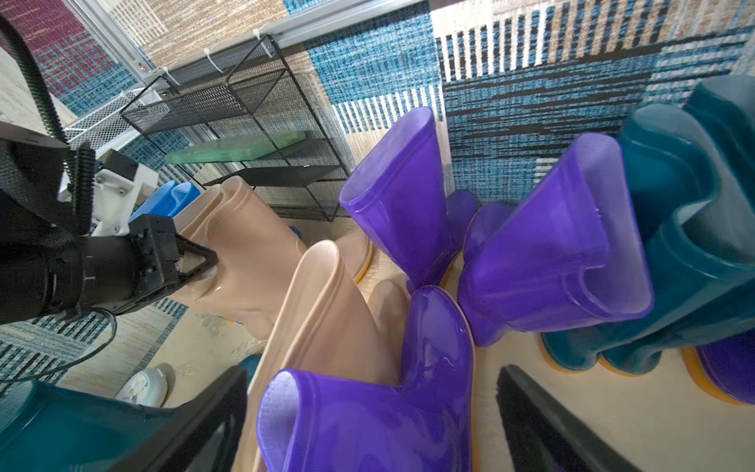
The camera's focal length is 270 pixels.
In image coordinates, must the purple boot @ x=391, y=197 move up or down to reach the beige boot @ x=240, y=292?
down
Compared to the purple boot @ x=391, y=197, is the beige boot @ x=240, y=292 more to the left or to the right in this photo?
left
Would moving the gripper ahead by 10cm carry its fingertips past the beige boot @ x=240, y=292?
No.
